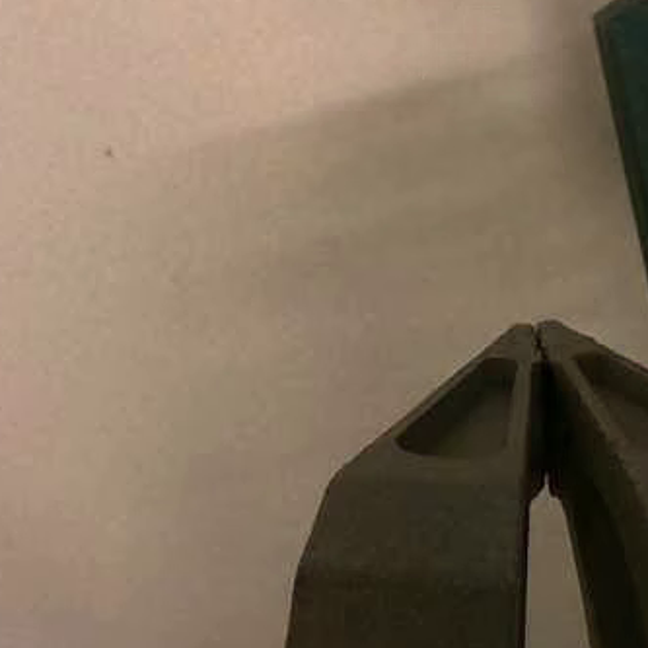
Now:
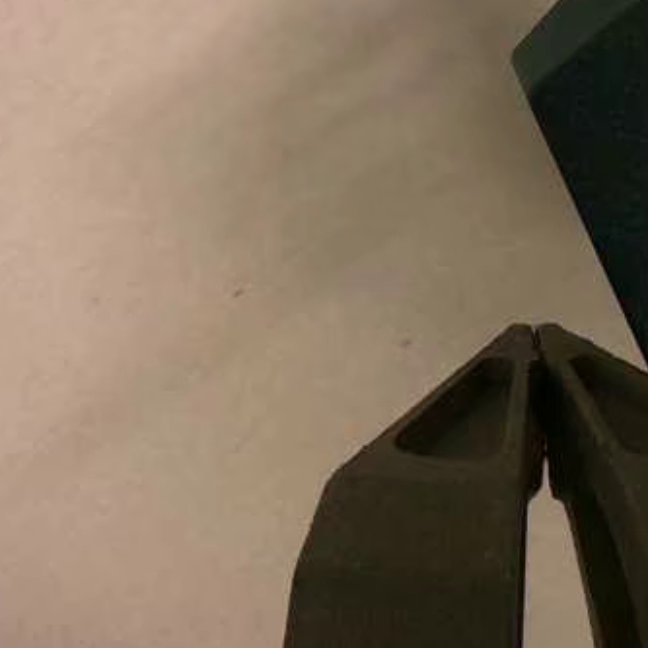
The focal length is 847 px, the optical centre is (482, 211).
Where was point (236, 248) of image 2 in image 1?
out of view
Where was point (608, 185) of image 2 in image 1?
moved
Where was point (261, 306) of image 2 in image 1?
out of view
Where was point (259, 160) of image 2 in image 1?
out of view
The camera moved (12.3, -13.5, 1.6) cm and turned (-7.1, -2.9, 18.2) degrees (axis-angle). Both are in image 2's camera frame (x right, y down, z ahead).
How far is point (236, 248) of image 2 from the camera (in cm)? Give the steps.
Match in image 1: out of view, so can't triangulate
Estimated depth ≈ 19.0 cm
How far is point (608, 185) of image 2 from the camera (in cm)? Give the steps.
Match in image 1: it moved, so can't triangulate
Estimated depth ≈ 11.2 cm
